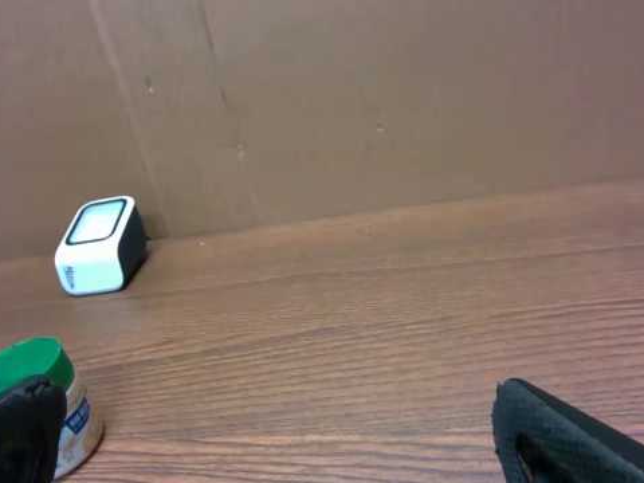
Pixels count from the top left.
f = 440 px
true width of the white barcode scanner: 11cm
the white barcode scanner depth value: 54cm
